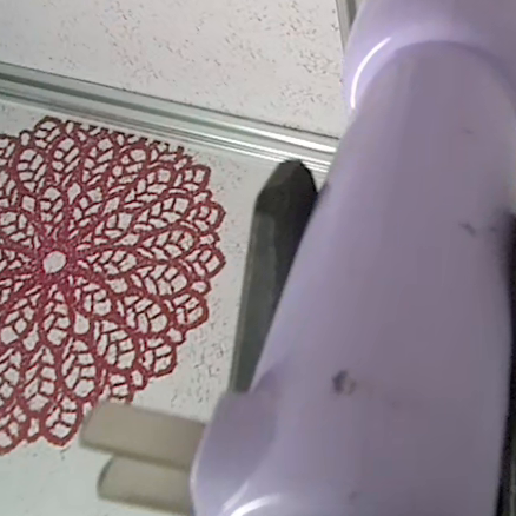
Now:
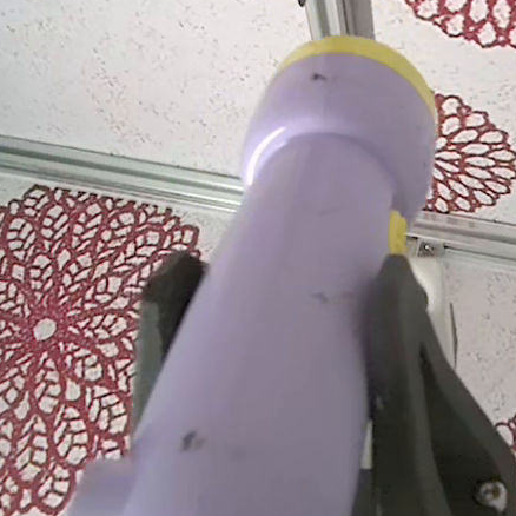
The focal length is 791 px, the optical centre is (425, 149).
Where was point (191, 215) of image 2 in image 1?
[203, 154]
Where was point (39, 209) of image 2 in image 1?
[50, 141]
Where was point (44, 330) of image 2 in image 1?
[53, 263]
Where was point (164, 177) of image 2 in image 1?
[176, 115]
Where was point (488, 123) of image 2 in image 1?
hidden
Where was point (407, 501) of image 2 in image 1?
moved
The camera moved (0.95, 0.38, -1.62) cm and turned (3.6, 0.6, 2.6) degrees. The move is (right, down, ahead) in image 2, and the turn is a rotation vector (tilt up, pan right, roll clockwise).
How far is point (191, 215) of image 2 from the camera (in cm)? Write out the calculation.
In image 1: (203, 154)
Lens distortion: small
Without the rotation = (203, 154) rotated by (-3.6, -0.6, -2.6) degrees = (195, 214)
Disparity in x = 195 - 191 = 4 px, too small to triangulate
Depth by eye: about 96.0 cm
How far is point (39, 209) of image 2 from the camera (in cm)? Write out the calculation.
In image 1: (50, 141)
Lens distortion: small
Without the rotation = (50, 141) rotated by (-3.6, -0.6, -2.6) degrees = (40, 208)
Disparity in x = 40 - 39 = 1 px, too small to triangulate
Depth by eye: about 97.2 cm
